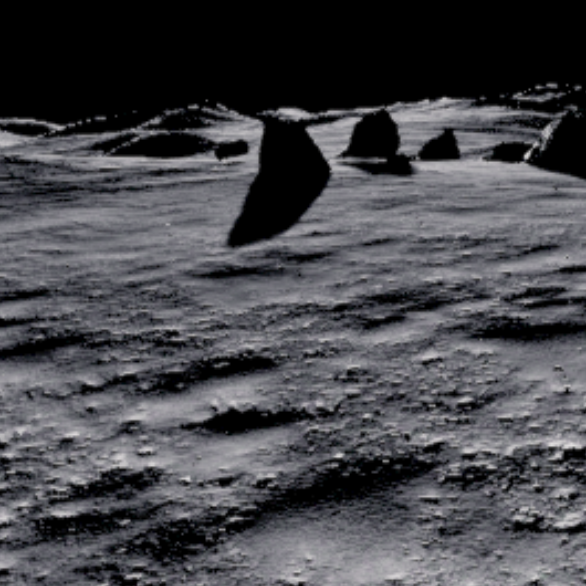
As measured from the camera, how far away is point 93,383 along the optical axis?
568 centimetres

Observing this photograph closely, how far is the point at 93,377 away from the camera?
19.1ft

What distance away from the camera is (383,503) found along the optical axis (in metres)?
3.33

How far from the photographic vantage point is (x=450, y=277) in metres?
7.26

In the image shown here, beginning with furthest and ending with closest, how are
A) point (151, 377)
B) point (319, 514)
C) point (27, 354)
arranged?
point (27, 354), point (151, 377), point (319, 514)

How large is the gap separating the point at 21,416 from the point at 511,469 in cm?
343

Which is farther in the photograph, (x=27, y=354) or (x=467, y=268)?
(x=467, y=268)

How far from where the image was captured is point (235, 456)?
410 centimetres

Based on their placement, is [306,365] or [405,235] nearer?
[306,365]

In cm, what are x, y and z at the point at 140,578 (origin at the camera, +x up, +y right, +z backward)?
(-124, -65, -311)

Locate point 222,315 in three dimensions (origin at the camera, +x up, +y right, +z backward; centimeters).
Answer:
(-24, -62, -705)

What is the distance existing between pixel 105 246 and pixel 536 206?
6.32 m

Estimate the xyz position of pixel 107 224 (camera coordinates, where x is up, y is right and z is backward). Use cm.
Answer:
(102, -291, -1296)

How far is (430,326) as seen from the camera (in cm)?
585

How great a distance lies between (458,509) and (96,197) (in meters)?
14.3

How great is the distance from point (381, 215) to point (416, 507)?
816 cm

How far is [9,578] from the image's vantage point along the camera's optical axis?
331 centimetres

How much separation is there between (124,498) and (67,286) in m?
5.52

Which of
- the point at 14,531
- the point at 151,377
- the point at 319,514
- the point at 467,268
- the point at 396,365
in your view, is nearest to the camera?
the point at 319,514

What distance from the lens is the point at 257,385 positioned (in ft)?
16.8

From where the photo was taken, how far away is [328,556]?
2.99 m

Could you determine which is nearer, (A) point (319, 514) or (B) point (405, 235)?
(A) point (319, 514)

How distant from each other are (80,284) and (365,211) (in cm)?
454
